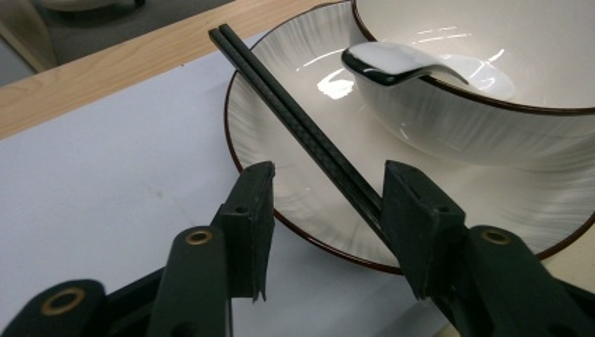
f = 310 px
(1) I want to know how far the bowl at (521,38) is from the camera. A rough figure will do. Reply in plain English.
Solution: Roughly 6 inches from the viewpoint.
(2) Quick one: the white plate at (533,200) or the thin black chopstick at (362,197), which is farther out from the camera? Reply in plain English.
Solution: The white plate is deeper.
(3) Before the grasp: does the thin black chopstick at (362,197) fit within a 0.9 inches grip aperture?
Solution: yes
